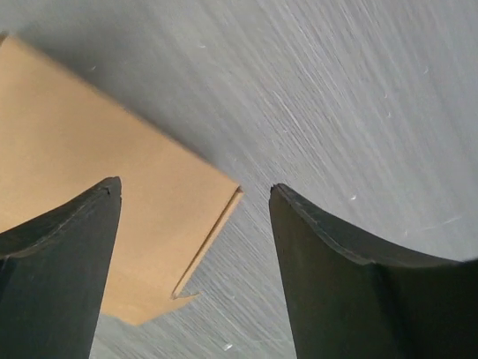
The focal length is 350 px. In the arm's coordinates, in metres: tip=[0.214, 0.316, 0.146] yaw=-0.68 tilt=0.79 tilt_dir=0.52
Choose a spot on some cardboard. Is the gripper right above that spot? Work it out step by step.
Cardboard: at (21, 136)
Going straight down, the gripper lands at: (154, 158)
Error right in the image ≈ -0.076 m
Error up in the image ≈ 0.017 m
Image right, in the arm's axes = (cos(yaw), sin(yaw)) = (cos(-0.68), sin(-0.68)) = (0.778, -0.629)
Image up, in the arm's axes = (-sin(yaw), cos(yaw)) = (0.629, 0.778)
Move = error right · image right + error up · image up = -0.076 · (0.778, -0.629) + 0.017 · (0.629, 0.778) = (-0.048, 0.061) m
New position = tip + move = (0.214, 0.316) + (-0.048, 0.061) = (0.166, 0.377) m
Length of the move = √((-0.048)² + 0.061²) = 0.078 m
Lined up (within 0.02 m)? 0.078 ≥ 0.02, so no
